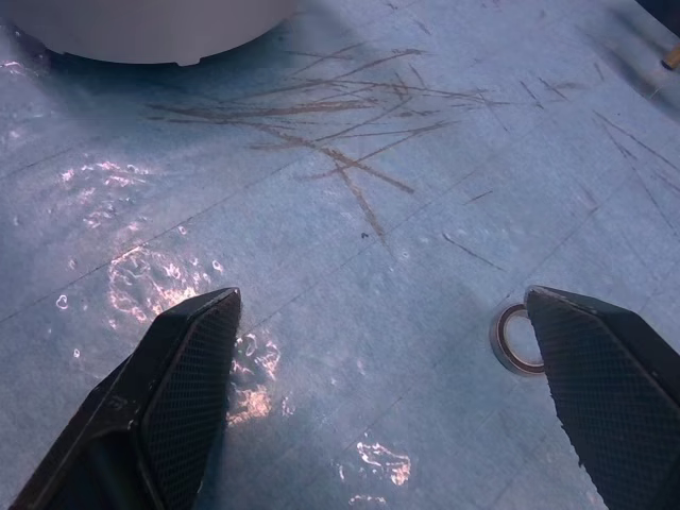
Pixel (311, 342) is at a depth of 10.8 cm.
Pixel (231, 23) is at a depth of 12.0 cm.
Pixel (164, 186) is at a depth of 11.8 cm.
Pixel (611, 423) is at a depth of 7.0 cm.
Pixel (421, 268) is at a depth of 12.3 cm.
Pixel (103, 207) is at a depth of 11.2 cm.
